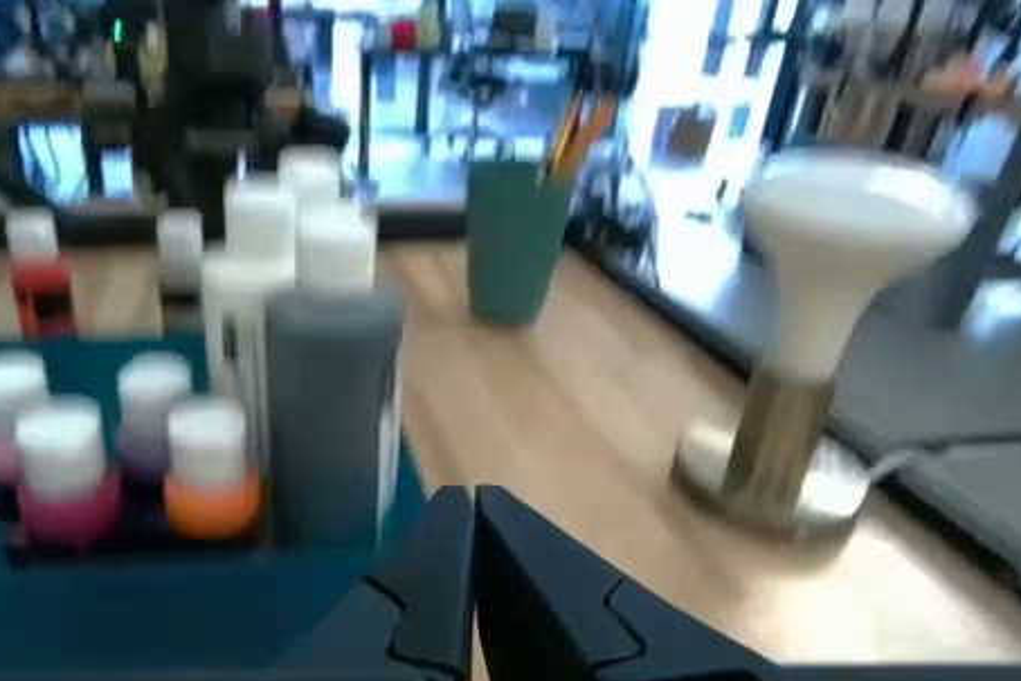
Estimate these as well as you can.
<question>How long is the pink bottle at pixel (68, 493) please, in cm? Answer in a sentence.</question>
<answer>The longest measurement of the pink bottle at pixel (68, 493) is around 5.2 cm.</answer>
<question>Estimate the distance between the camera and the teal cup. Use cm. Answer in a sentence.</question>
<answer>The camera sees the teal cup at a depth of 53.1 cm.</answer>
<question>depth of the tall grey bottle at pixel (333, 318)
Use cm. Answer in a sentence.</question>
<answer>The tall grey bottle at pixel (333, 318) appears at a camera distance of 24.0 cm.</answer>
